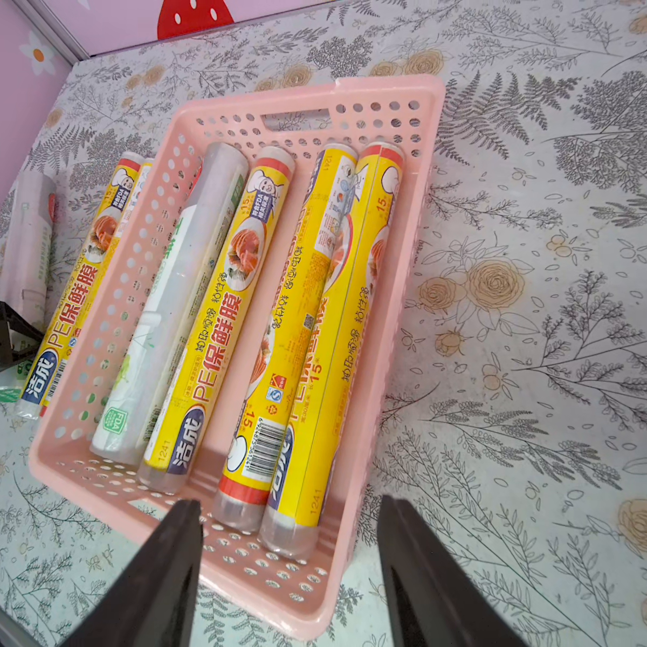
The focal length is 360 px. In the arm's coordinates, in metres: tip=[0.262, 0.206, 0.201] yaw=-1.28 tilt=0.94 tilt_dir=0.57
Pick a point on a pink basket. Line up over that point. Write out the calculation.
Pink basket: pixel (391, 109)
Going straight down, the gripper lands at: (364, 509)
Error right in the picture ≈ 0.044 m
Error up in the picture ≈ 0.260 m
Picture right, in the arm's axes = (cos(yaw), sin(yaw)) = (cos(-1.28), sin(-1.28)) = (0.287, -0.958)
Picture up, in the arm's axes = (-sin(yaw), cos(yaw)) = (0.958, 0.287)
Move = error right × picture right + error up × picture up = 0.044 × (0.287, -0.958) + 0.260 × (0.958, 0.287) = (0.262, 0.032) m
Goal = tip + move = (0.262, 0.206) + (0.262, 0.032) = (0.524, 0.238) m
Distance to move = √(0.262² + 0.032²) = 0.264 m
Lined up already (within 0.02 m)? 0.264 ≥ 0.02, so no
